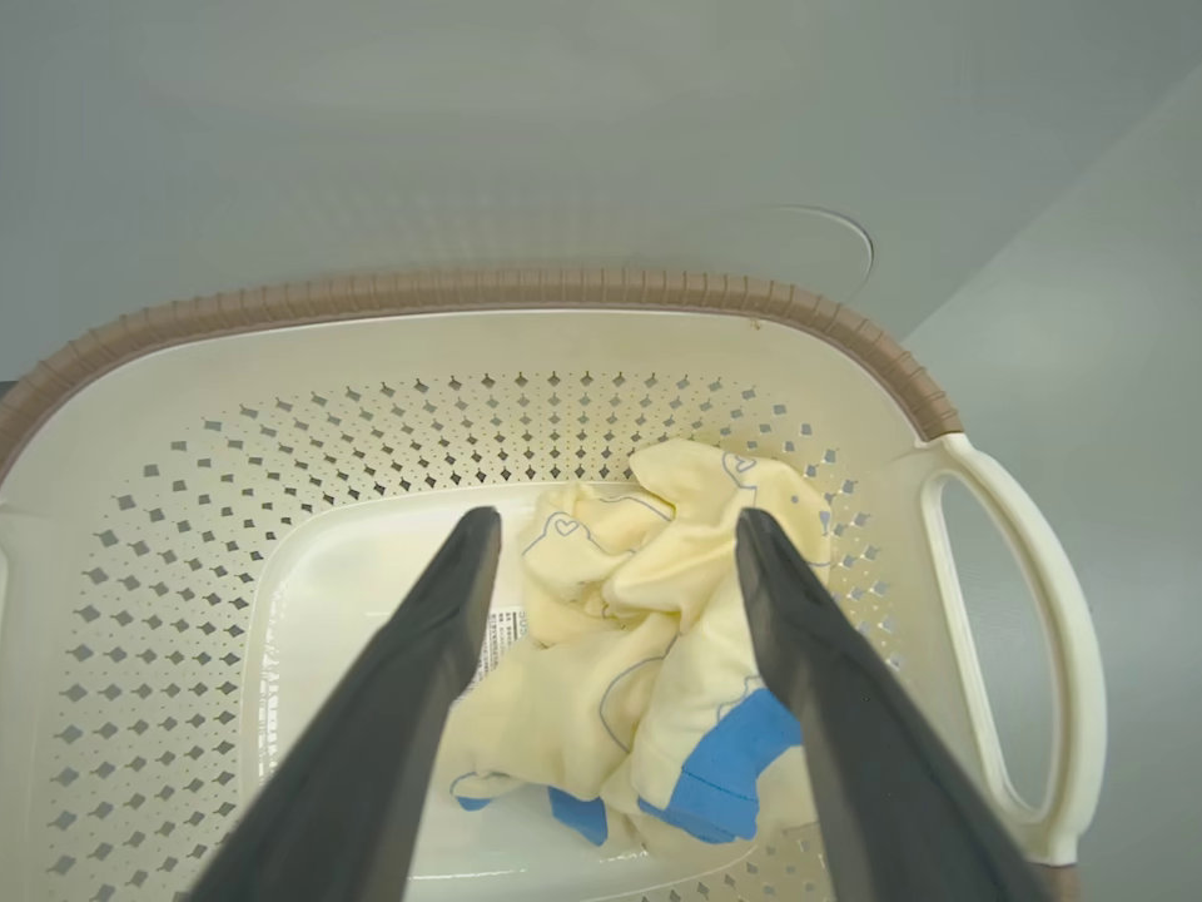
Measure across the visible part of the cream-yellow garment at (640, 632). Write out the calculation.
True size ≈ 12.9 cm
Edges: (592, 799), (695, 443)
Apparent size = √((695 − 592)² + (799 − 443)²) = 371 px
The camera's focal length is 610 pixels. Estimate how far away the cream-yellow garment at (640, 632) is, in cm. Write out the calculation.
Distance = focal length × true size ÷ apparent size = 610 × 12.9 ÷ 371 = 21.2 cm
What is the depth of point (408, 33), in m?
0.141
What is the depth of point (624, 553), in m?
0.232
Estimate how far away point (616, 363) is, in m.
0.214
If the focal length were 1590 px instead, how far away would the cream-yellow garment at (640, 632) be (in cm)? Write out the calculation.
Distance = focal length × true size ÷ apparent size = 1590 × 12.9 ÷ 371 = 55.3 cm
